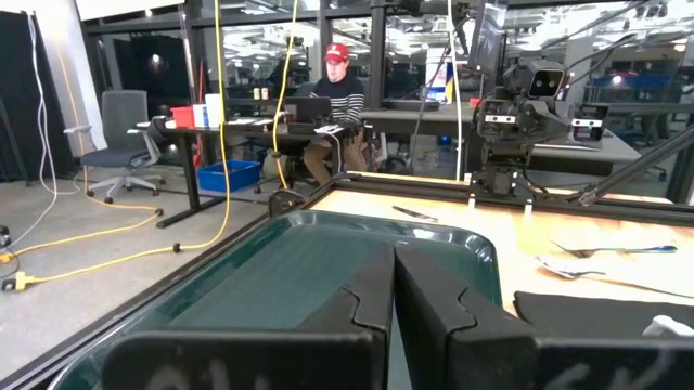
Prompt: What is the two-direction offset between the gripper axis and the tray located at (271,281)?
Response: Left by 110 mm and down by 193 mm.

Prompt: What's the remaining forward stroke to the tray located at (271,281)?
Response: 283 mm.

